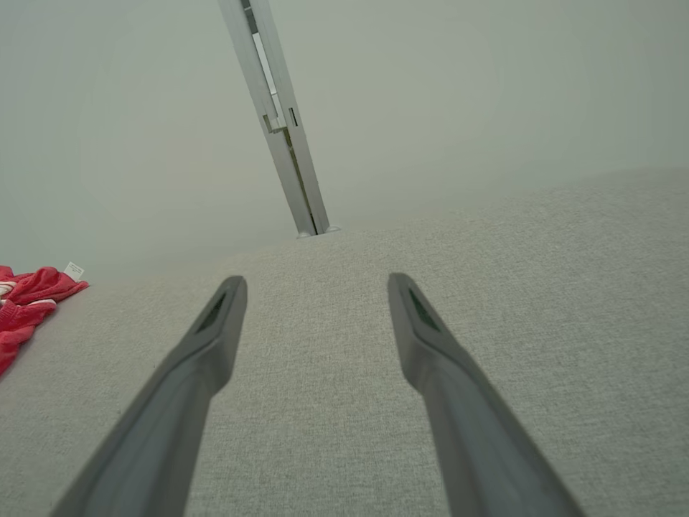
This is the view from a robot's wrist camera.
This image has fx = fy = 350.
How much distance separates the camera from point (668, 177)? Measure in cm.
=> 43 centimetres
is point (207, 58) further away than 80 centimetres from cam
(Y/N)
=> N
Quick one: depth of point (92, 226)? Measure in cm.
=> 81 centimetres
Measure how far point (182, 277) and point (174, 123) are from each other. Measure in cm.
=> 40 centimetres
